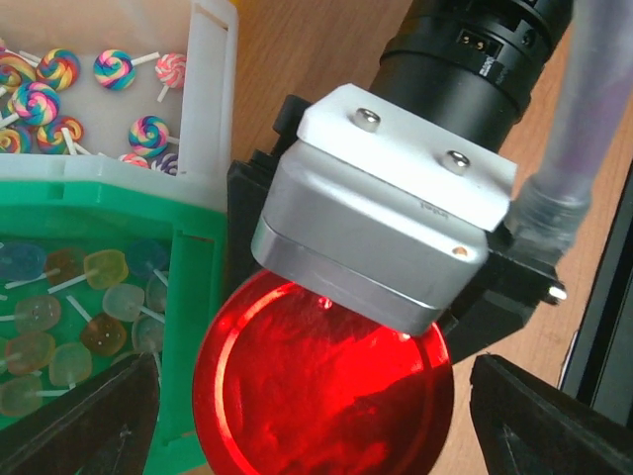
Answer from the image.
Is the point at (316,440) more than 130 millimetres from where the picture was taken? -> No
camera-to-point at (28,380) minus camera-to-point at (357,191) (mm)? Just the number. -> 134
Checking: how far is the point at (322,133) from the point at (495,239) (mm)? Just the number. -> 39
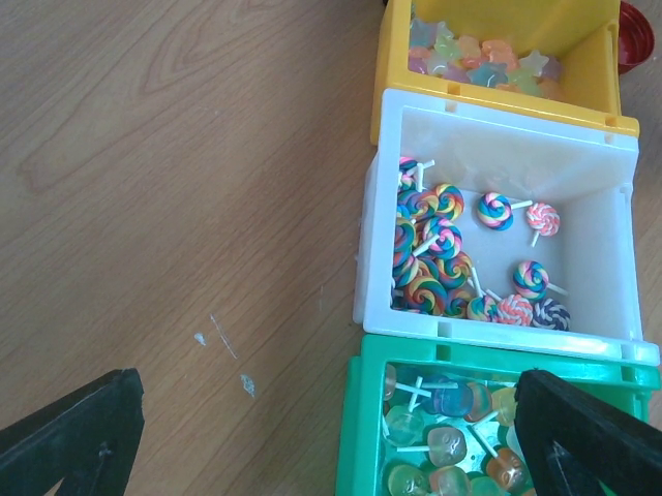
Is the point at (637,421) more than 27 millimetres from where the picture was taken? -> Yes
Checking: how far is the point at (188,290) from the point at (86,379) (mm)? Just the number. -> 71
